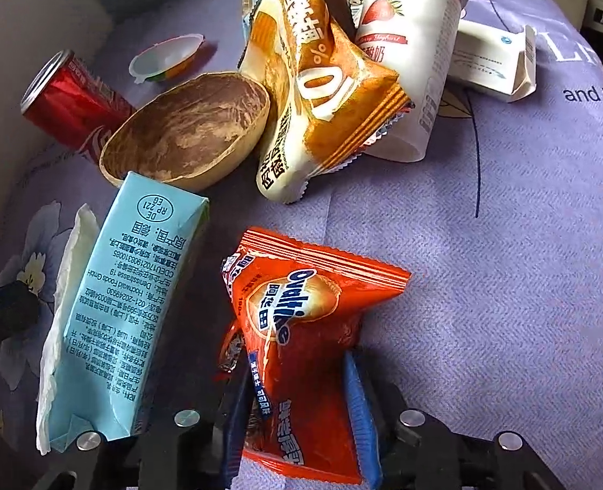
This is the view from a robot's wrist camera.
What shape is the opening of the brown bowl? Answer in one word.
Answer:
oval
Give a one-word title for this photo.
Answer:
Snacks
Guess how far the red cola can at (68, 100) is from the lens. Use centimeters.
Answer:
Approximately 16.5 centimetres
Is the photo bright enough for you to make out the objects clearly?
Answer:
Yes, it's bright enough
